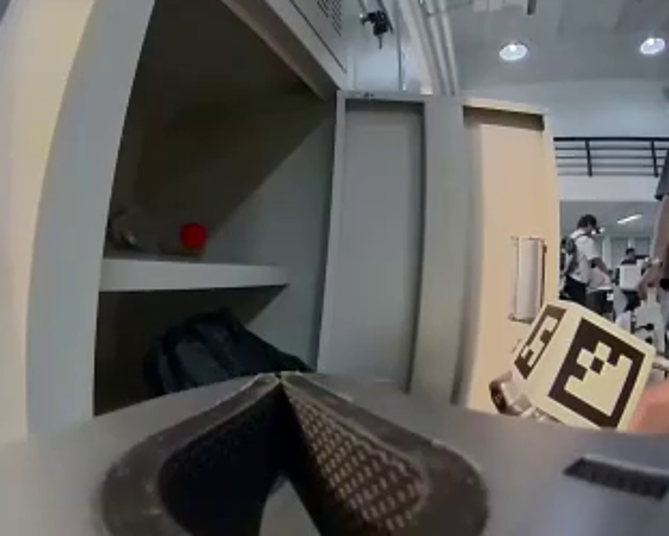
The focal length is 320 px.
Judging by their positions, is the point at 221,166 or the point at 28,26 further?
the point at 221,166

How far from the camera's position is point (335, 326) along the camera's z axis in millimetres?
363

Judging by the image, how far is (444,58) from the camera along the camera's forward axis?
15.651 feet

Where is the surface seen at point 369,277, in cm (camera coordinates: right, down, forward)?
(3.9, 1.1, 36.1)

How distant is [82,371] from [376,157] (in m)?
0.340

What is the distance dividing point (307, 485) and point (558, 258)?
1.219 feet

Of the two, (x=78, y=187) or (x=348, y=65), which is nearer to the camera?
(x=78, y=187)

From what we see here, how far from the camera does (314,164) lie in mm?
377

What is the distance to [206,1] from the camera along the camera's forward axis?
0.191 m

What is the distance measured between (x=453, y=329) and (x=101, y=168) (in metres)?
0.344

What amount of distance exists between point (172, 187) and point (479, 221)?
17.36 inches

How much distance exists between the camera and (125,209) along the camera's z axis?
47.0 cm

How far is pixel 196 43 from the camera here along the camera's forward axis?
0.259m

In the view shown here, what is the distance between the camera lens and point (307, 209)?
1.251 ft

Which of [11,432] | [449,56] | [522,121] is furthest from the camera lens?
[449,56]

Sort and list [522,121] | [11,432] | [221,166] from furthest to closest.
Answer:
[221,166] → [522,121] → [11,432]

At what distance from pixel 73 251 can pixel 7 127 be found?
0.088 meters

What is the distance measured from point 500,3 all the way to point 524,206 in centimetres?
528.1

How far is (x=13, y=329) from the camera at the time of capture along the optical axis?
0.093m

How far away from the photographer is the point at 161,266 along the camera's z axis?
0.665 ft

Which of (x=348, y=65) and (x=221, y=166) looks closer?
(x=348, y=65)

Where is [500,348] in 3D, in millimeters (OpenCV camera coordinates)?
(190, 93, 364)

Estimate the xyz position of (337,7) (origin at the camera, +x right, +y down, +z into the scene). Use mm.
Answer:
(17, -324, 333)
